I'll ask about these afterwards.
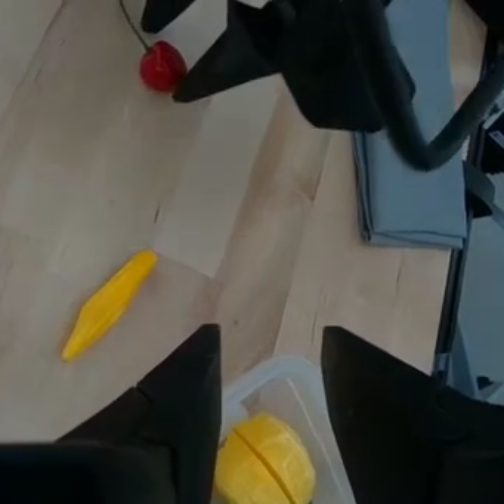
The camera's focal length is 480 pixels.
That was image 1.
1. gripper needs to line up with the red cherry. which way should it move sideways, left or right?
left
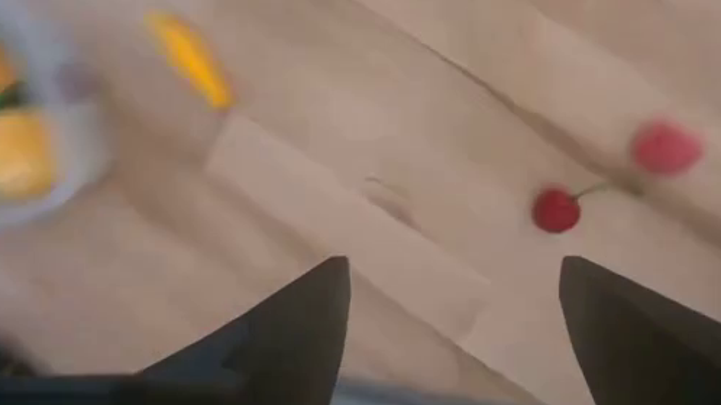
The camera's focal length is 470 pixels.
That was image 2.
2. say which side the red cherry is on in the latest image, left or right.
right
